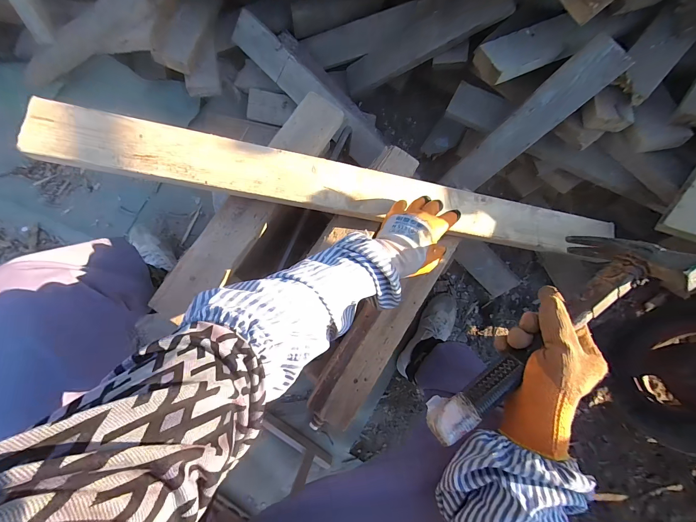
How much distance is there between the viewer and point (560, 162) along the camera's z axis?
74.1 cm

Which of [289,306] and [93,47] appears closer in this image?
[289,306]

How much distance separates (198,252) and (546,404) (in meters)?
0.574

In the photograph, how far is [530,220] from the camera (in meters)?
0.599

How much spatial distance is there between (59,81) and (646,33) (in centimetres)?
132.6

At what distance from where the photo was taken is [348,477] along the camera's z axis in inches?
16.41

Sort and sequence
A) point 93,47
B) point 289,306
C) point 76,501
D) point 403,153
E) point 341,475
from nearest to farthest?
point 76,501
point 289,306
point 341,475
point 403,153
point 93,47

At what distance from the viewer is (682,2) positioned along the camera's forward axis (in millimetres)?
517

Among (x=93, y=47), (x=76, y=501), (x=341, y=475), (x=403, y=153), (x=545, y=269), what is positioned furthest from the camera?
(x=545, y=269)

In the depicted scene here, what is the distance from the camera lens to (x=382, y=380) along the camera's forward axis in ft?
2.798

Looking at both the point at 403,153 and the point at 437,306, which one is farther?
the point at 437,306

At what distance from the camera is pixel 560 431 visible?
299 mm

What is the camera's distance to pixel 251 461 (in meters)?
0.788

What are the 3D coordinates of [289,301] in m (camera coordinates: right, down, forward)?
(-0.061, 0.042, 0.303)

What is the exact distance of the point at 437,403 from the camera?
34.2 cm

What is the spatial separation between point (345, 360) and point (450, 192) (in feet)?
1.248

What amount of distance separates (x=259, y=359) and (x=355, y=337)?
12.96 inches

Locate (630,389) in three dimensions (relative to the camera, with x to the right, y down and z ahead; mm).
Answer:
(814, 368, 850)

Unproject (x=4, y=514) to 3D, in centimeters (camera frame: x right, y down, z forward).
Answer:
(-11.7, 8.6, 10.0)

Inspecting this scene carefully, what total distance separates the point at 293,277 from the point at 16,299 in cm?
32.0

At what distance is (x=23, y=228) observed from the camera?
82.3 centimetres

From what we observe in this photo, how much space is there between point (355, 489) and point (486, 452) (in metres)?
0.207

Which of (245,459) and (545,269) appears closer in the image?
(245,459)
